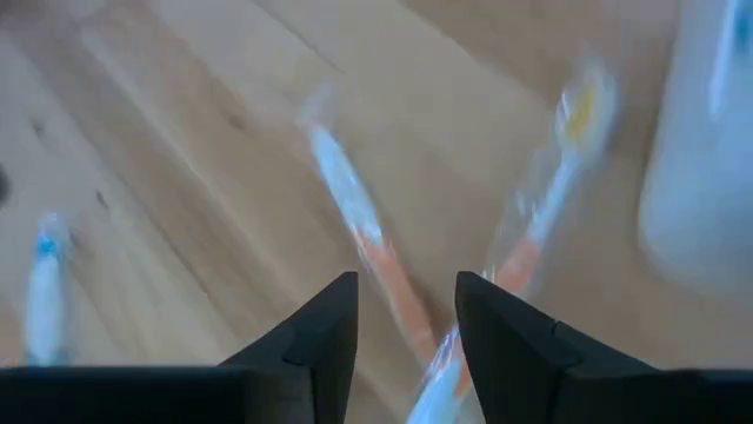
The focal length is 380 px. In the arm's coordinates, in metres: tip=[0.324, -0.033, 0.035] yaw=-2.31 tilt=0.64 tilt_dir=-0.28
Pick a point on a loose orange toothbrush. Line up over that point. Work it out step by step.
Loose orange toothbrush: at (374, 252)
Spot straight below the gripper: (440, 287)
Error right in the picture: about -0.026 m
Error up in the picture: about 0.015 m
Picture right, in the arm's axes = (cos(yaw), sin(yaw)) = (cos(-2.31), sin(-2.31)) = (-0.674, -0.739)
Picture up, in the arm's axes = (-sin(yaw), cos(yaw)) = (0.739, -0.674)
Move = error right * picture right + error up * picture up = -0.026 * (-0.674, -0.739) + 0.015 * (0.739, -0.674) = (0.029, 0.009) m
New position = tip + move = (0.324, -0.033) + (0.029, 0.009) = (0.353, -0.024) m
Distance to move = sqrt(0.029^2 + 0.009^2) = 0.030 m
Already lined up (within 0.02 m)? 0.030 >= 0.02, so no
